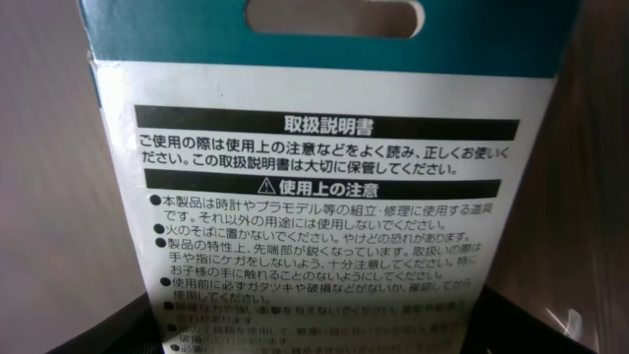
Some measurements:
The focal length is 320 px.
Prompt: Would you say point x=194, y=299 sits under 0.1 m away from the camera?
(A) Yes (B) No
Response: A

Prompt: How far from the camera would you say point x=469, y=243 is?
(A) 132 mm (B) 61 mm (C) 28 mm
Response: B

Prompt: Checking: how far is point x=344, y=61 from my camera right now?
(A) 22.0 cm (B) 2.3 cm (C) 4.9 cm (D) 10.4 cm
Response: C

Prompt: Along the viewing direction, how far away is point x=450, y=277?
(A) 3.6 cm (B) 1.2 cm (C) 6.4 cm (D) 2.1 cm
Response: C

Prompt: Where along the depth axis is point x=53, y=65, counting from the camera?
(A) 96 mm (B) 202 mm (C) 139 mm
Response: C

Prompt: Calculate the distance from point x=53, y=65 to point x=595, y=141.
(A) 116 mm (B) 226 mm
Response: B

